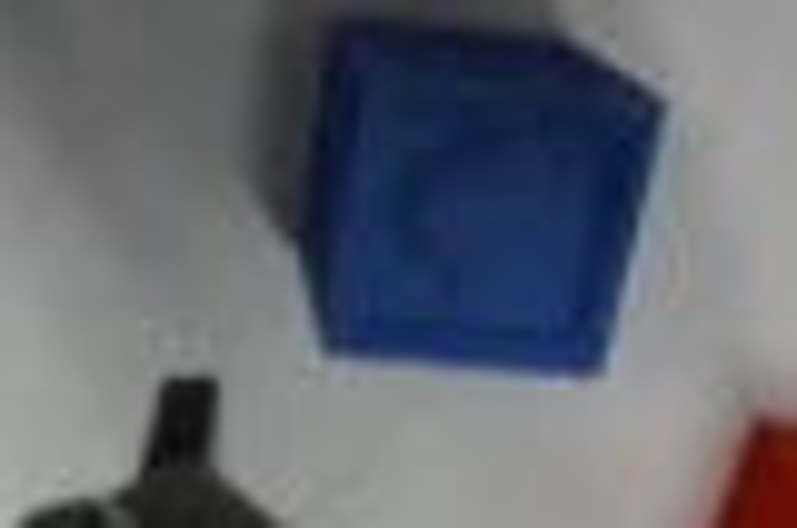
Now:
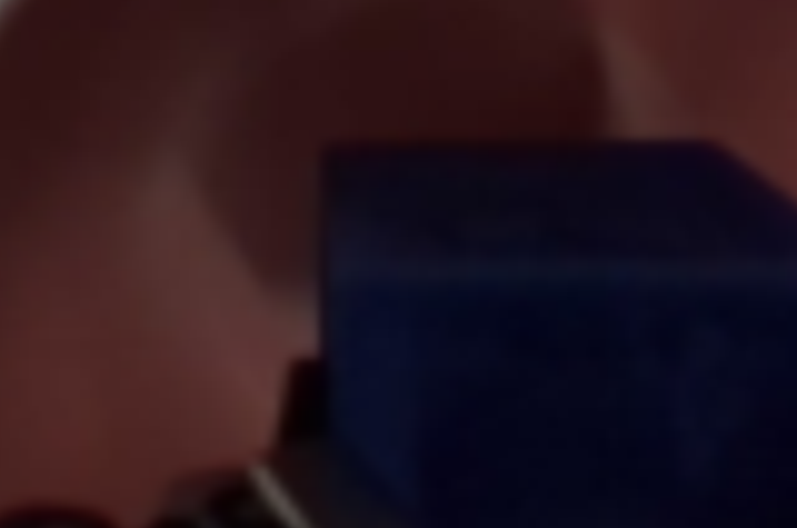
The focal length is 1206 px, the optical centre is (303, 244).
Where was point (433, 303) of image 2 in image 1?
moved
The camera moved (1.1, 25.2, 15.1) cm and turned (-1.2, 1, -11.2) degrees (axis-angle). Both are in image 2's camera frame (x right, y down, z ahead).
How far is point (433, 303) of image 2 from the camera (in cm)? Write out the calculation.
Same point in image 1: it moved, so can't triangulate
Estimated depth ~ 11.6 cm
